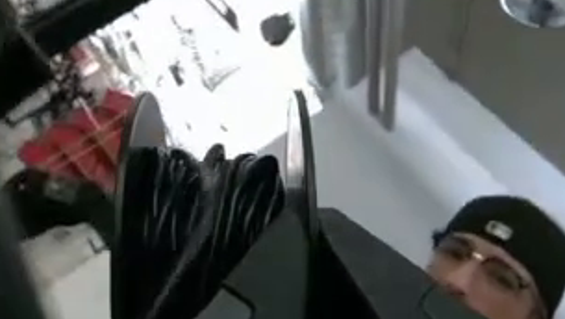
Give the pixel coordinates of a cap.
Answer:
(528, 238)

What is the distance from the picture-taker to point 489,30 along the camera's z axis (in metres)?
3.26

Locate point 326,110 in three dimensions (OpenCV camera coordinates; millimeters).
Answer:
(281, -321, 3897)

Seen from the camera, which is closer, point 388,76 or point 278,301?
point 278,301

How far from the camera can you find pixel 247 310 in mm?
67

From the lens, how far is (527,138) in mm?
3494

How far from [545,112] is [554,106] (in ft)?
0.32

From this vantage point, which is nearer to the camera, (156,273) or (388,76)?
(156,273)

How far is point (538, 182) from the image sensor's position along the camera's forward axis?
3.37 meters

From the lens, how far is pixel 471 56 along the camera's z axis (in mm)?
3525

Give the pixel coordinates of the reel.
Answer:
(299, 169)

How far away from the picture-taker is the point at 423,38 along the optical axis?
12.098 feet

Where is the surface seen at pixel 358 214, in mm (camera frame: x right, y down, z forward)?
(425, 306, 3458)

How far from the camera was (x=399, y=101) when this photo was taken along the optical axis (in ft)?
12.53

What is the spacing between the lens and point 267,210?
0.390 ft

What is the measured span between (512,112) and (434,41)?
641mm

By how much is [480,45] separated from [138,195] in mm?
3519

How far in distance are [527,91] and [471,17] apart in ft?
1.65
